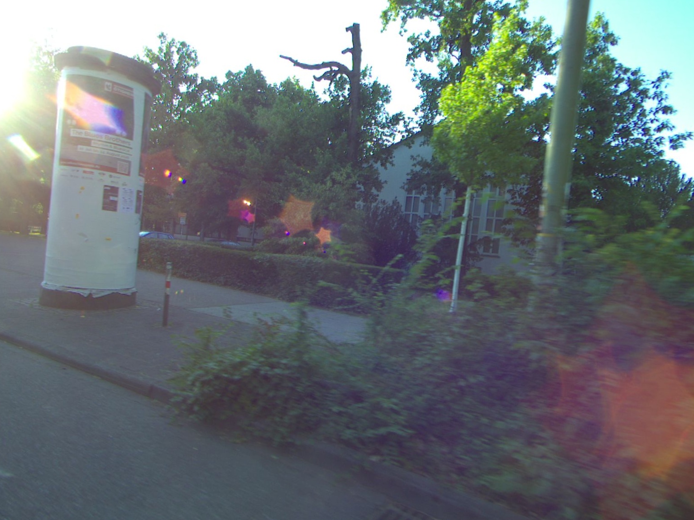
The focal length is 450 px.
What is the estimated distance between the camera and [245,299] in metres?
10.9

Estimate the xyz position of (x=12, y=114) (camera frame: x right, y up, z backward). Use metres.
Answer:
(-18.18, 7.62, -25.24)

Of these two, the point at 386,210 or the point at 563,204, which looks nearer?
the point at 563,204

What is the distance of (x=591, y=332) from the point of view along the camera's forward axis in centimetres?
300

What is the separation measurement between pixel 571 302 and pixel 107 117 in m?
7.63

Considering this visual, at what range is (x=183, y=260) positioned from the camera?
14565mm

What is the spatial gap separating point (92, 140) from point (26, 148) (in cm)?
2518

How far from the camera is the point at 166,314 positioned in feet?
23.0

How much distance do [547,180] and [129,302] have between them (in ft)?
23.5

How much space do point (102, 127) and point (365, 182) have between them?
1132 centimetres

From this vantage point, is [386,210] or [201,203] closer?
[386,210]

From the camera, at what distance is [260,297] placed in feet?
38.3

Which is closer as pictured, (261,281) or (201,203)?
(261,281)

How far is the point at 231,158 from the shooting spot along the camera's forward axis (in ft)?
67.8

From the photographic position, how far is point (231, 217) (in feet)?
126

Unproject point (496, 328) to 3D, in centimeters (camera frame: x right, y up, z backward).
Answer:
(155, -68, -455)

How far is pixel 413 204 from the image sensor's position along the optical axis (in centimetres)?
2720

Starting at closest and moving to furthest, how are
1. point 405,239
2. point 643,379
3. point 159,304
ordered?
point 643,379 → point 159,304 → point 405,239

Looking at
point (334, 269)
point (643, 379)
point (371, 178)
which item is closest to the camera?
point (643, 379)

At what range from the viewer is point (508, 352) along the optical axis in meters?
4.37

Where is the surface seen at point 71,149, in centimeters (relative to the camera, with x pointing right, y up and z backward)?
(-454, 175, -760)

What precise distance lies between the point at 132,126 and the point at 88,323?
3.36 metres

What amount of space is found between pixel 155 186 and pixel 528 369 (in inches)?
1924
